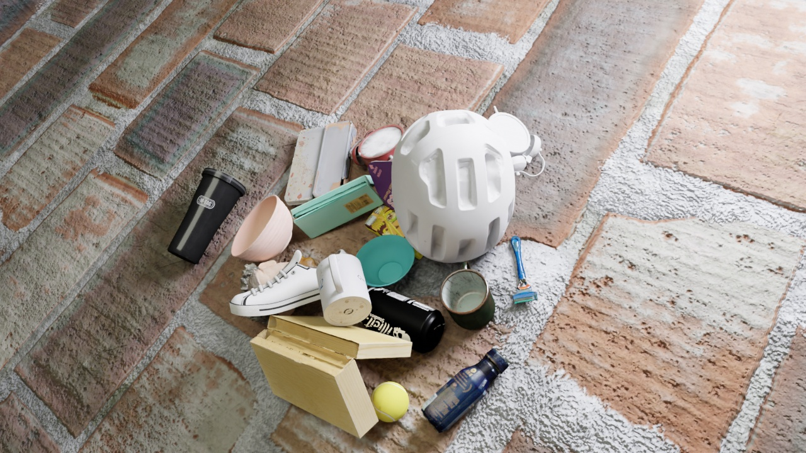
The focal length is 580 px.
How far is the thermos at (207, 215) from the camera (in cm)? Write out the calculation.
Edge pixels: (227, 174), (188, 262)
Real span parallel to the image plane ≈ 22.1 cm
Span in pixels = sqrt((227 - 188)^2 + (262 - 174)^2) = 96 px
Distance = focal length * real span / span in pixels = 580 * 22.1 / 96 = 133.5 cm
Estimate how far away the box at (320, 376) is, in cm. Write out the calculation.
Edge pixels: (250, 342), (371, 401)
Real span parallel to the image plane ≈ 23.0 cm
Span in pixels = sqrt((371 - 250)^2 + (401 - 342)^2) = 135 px
Distance = focal length * real span / span in pixels = 580 * 23.0 / 135 = 98.8 cm
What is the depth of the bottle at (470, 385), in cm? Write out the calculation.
Edge pixels: (429, 422), (502, 356)
Real span parallel to the image plane ≈ 16.0 cm
Span in pixels = sqrt((502 - 429)^2 + (422 - 356)^2) = 98 px
Distance = focal length * real span / span in pixels = 580 * 16.0 / 98 = 94.7 cm
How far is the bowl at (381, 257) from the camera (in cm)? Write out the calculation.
Edge pixels: (356, 256), (415, 256)
Real span parallel to the image plane ≈ 11.4 cm
Span in pixels = 415 - 356 = 59 px
Distance = focal length * real span / span in pixels = 580 * 11.4 / 59 = 112.1 cm
